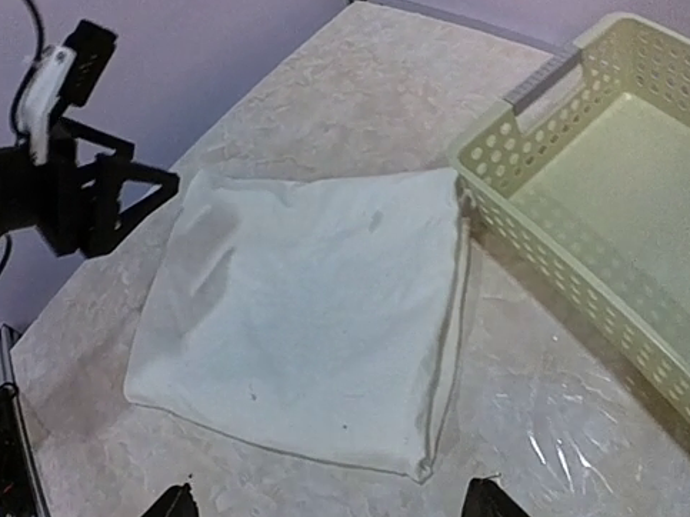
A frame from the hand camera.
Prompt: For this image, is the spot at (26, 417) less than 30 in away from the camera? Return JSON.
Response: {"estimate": true}

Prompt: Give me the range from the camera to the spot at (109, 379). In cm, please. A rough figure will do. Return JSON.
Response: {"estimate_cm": 46}

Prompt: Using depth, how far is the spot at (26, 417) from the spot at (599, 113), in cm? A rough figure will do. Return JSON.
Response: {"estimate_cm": 69}

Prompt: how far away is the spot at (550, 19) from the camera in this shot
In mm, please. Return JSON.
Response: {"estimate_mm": 424}

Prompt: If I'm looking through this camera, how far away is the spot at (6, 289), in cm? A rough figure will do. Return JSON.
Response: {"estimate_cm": 58}

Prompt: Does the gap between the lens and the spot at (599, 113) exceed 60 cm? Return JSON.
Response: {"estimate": false}

